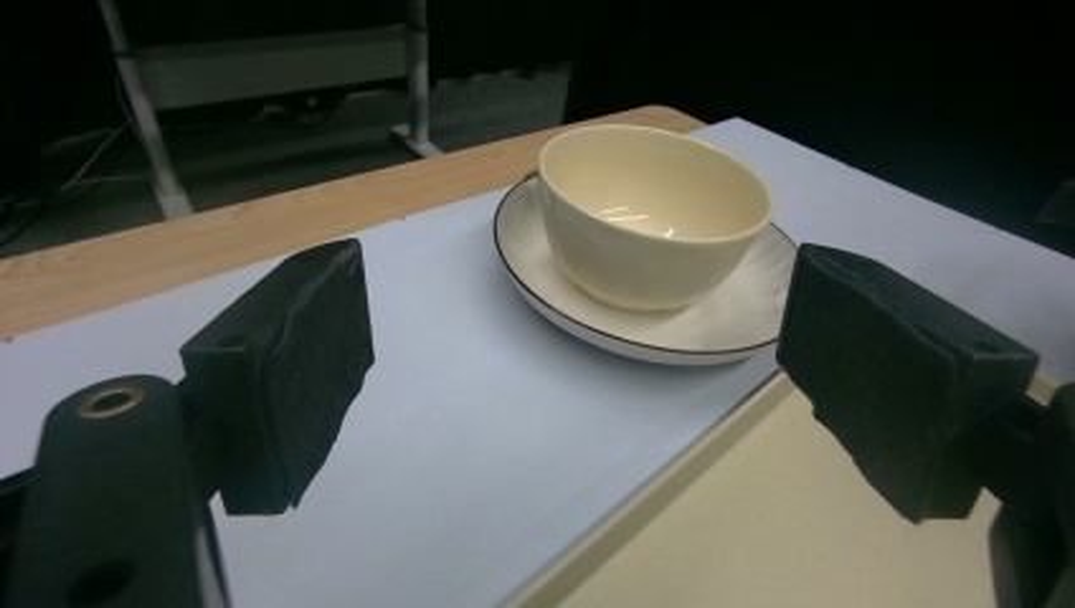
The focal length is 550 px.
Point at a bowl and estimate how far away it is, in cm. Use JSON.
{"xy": [655, 201], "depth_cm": 34.3}
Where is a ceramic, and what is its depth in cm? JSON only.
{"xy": [718, 330], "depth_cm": 29.7}
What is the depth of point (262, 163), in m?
1.726
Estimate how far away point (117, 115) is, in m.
1.535
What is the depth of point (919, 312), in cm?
7.2
